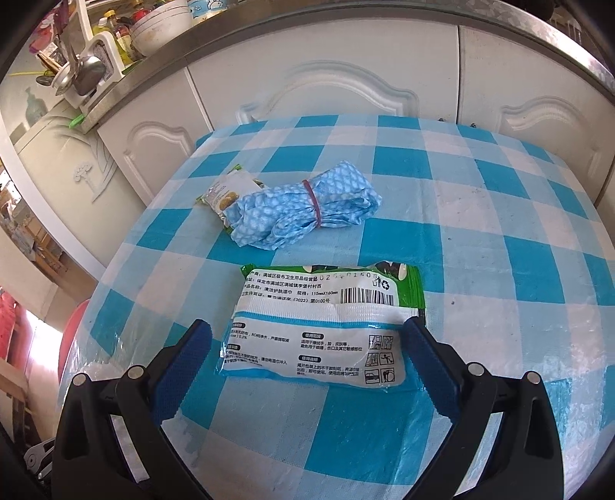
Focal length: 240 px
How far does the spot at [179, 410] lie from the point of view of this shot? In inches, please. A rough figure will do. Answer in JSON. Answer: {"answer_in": 4}
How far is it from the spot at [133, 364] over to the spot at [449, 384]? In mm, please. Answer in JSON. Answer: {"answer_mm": 195}
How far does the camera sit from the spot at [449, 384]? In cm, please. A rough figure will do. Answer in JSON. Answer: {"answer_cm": 6}
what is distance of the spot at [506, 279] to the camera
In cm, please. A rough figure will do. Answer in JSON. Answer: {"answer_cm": 12}
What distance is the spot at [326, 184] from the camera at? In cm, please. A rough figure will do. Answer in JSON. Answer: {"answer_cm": 15}
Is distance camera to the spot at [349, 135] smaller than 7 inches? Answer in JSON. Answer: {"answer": false}
